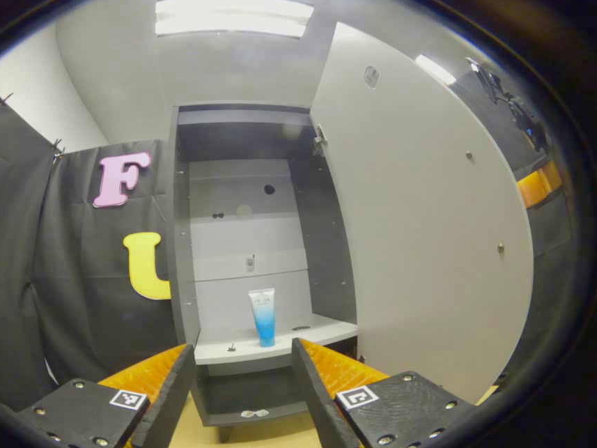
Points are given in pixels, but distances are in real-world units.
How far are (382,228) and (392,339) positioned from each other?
0.759 ft

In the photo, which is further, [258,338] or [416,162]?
[258,338]

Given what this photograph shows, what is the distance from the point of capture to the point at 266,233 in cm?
75.4

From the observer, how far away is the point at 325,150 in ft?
1.793

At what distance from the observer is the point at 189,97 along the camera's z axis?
1.730m

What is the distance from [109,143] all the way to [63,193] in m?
2.047

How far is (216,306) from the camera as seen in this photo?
619 mm

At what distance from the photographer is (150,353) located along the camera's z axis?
0.613m

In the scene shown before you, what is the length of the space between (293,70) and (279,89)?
0.307 m

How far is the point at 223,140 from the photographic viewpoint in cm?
62.9

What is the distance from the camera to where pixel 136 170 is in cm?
88.0

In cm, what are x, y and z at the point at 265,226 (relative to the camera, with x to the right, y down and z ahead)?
(-11.3, 0.8, 76.4)

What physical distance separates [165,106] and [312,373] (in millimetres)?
2615

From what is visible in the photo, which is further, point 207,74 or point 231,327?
point 207,74

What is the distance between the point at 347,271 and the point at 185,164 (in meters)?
0.604

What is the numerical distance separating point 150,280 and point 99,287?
0.247 m

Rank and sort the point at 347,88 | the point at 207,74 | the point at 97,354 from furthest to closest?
the point at 207,74, the point at 97,354, the point at 347,88

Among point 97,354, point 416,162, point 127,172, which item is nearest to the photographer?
point 416,162

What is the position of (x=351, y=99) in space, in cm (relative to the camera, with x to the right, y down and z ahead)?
(13.4, -30.0, 40.6)

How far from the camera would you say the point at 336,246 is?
1.927 feet

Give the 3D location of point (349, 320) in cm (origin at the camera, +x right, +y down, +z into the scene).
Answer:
(14.6, 27.6, 51.9)

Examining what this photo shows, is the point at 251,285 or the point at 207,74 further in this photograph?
the point at 207,74

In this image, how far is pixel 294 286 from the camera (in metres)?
0.724
